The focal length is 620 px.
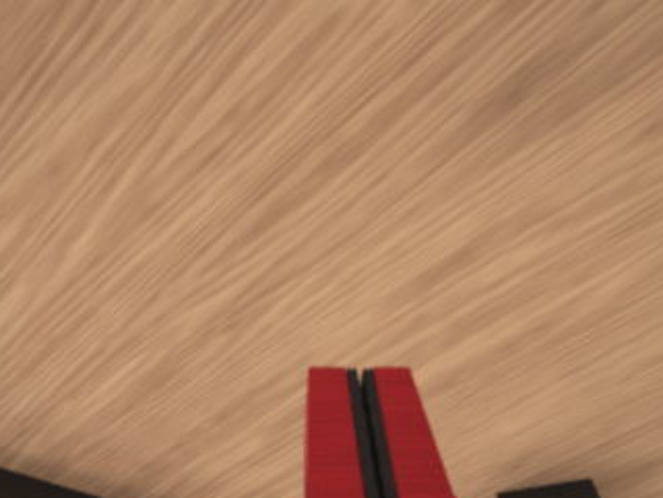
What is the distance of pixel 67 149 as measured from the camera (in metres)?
0.14

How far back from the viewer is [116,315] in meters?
0.17

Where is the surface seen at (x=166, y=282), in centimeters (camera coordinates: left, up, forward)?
(4.5, -0.9, 16.4)

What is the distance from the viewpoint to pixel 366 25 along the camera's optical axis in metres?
0.13

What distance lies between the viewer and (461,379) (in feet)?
0.65

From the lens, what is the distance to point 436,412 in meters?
0.21

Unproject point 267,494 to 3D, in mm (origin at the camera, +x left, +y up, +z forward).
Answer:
(25, -92, 232)

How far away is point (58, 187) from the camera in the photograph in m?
0.14

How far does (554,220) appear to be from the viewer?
16.2 centimetres

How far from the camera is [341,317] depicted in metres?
0.18

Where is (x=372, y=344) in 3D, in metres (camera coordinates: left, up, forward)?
(-0.011, -0.028, 0.185)

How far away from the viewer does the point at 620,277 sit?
17.6cm
